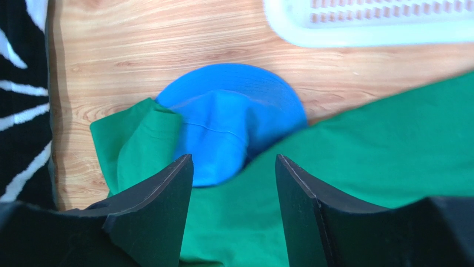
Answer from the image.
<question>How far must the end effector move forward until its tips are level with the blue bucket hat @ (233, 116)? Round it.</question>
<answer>7 cm along the approach axis.</answer>
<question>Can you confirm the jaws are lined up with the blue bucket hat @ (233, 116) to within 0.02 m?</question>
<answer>No</answer>
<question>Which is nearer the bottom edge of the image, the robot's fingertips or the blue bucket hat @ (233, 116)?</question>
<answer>The robot's fingertips are nearer the bottom of the image than the blue bucket hat @ (233, 116).</answer>
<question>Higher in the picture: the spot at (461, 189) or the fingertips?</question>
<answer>In the picture, the fingertips appear higher than the spot at (461, 189).</answer>
